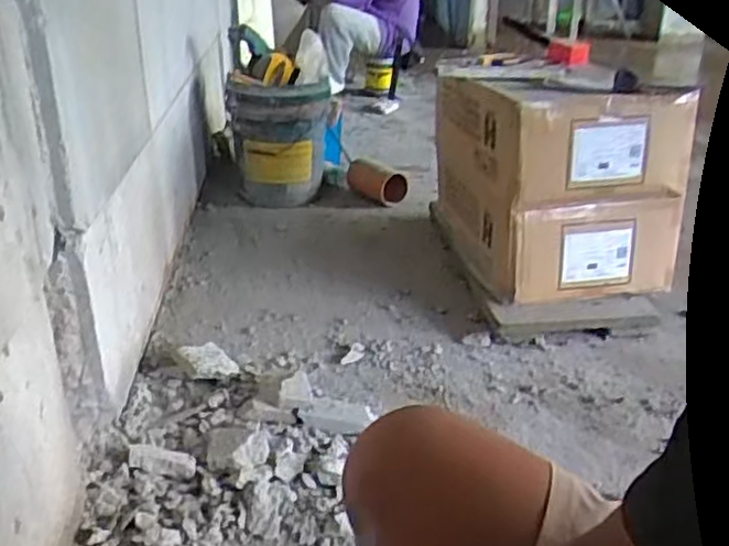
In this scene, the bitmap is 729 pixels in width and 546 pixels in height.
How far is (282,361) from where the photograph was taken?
4.991 ft

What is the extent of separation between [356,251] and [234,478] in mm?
1010

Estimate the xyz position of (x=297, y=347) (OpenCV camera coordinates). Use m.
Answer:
(-0.138, 0.154, 1.578)

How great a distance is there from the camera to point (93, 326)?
125.5 cm

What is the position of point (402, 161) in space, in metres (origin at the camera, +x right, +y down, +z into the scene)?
(0.133, -0.392, 2.673)

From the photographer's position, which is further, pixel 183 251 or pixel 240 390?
pixel 183 251

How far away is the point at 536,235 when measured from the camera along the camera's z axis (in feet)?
5.072

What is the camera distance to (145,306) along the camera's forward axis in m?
1.556

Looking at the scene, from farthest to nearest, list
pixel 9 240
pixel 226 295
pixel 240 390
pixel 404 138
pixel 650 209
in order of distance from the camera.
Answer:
pixel 404 138
pixel 226 295
pixel 650 209
pixel 240 390
pixel 9 240

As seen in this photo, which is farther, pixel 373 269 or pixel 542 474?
pixel 373 269

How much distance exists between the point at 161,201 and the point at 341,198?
2.084ft

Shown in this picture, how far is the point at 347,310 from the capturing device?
1714mm

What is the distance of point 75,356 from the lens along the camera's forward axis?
48.00 inches

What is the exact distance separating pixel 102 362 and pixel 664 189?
1.135 meters

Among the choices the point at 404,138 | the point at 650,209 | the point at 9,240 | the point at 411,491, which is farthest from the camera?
the point at 404,138

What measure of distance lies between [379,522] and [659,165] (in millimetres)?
1235

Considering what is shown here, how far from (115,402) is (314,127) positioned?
122.2cm

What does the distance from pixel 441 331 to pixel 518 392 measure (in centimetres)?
25.6

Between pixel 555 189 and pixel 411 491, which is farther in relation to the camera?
pixel 555 189

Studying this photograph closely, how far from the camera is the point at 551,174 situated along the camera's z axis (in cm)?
150.1

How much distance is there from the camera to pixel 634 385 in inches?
55.51

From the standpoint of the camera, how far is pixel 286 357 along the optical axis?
5.040ft

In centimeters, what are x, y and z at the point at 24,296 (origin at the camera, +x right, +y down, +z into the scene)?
(-40.2, 2.8, 90.1)
